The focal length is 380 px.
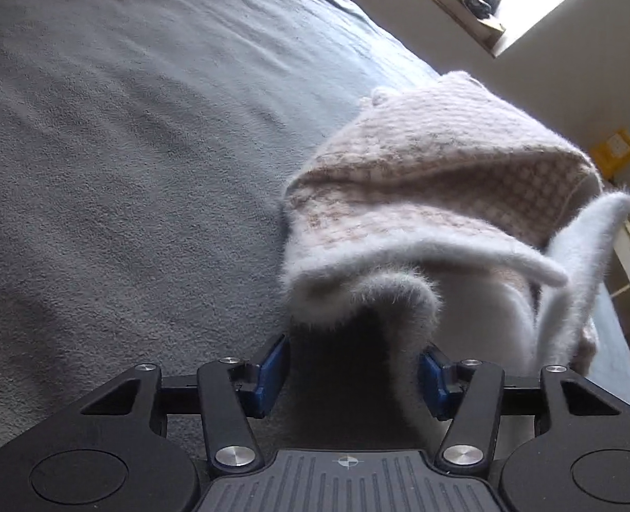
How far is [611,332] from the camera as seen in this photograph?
0.694 m

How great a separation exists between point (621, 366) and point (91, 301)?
943mm

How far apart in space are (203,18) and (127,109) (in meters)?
0.194

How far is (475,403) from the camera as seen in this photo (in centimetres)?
8.0

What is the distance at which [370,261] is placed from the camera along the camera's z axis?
0.138m

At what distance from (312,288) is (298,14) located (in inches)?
20.83

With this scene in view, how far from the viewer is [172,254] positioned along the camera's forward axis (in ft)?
0.629

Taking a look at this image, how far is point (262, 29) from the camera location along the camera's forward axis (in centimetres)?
40.0

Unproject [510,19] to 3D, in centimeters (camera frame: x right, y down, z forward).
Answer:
(89.4, -112.7, 139.0)

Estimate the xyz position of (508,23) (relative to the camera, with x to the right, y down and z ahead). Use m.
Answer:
(0.878, -1.098, 1.391)

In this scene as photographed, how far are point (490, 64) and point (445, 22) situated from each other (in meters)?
0.284

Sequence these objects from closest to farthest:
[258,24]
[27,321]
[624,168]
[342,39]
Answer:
[27,321]
[258,24]
[342,39]
[624,168]

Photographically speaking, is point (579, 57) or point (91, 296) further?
point (579, 57)

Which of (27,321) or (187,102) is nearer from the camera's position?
(27,321)

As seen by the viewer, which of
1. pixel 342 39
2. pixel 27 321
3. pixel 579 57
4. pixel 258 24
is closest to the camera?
pixel 27 321

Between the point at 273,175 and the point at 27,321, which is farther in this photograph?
the point at 273,175

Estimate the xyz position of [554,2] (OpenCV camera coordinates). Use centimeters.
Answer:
(101.5, -112.3, 116.3)

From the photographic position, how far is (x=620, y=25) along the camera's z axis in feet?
3.585

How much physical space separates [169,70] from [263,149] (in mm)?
99

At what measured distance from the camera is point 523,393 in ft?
0.286

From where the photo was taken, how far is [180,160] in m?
0.218

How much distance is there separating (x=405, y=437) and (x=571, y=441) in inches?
5.82

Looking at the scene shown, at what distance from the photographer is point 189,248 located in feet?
0.647
